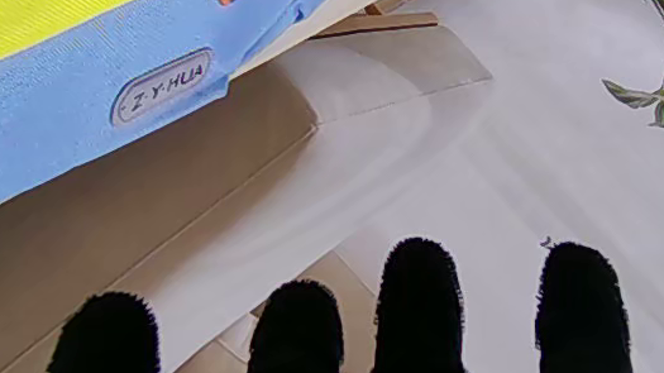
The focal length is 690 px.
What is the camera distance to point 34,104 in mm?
254

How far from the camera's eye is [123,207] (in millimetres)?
591

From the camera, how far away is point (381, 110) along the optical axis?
0.719m

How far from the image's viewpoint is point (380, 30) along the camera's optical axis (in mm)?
776

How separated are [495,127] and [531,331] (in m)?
0.235

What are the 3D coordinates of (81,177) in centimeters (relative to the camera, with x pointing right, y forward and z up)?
(-19.6, 59.2, 1.0)

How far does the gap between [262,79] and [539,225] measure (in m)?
0.323

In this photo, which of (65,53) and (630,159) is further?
(630,159)

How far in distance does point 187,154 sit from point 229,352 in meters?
0.173

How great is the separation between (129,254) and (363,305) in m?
0.193

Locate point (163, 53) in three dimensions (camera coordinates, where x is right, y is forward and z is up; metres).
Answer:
(-0.066, 0.288, 0.054)

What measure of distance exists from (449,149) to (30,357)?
412 millimetres

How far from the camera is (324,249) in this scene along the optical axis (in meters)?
0.623

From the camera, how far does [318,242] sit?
0.626 meters

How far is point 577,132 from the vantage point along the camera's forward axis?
807 mm

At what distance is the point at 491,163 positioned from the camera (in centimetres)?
73.5

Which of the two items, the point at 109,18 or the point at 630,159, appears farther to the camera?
the point at 630,159

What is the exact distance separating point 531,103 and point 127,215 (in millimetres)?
470

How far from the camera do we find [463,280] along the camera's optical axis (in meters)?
0.653

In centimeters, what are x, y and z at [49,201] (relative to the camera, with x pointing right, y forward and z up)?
(-21.4, 57.8, -0.9)
